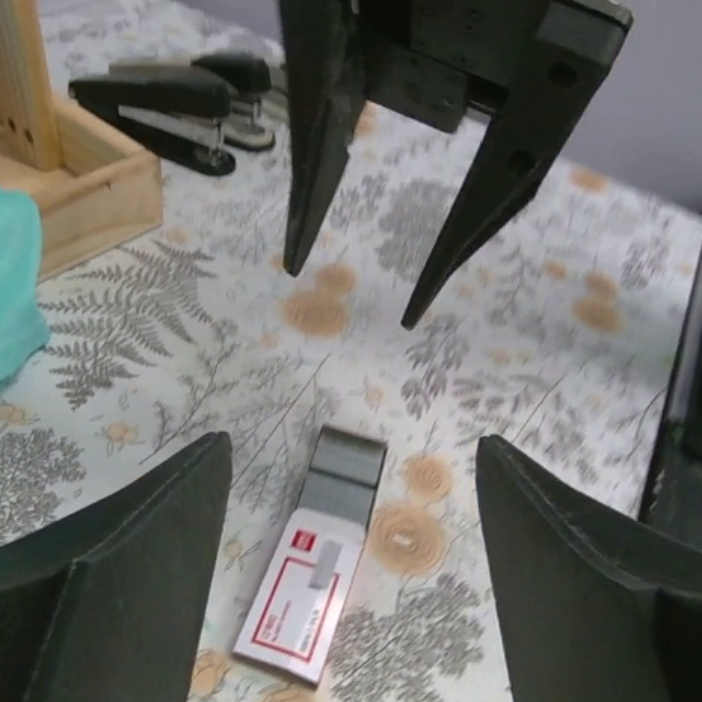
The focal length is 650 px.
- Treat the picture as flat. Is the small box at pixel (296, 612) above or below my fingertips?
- Below
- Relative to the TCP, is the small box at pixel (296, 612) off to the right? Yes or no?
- No
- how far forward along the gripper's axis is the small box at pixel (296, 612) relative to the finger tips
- Roughly 18 millimeters
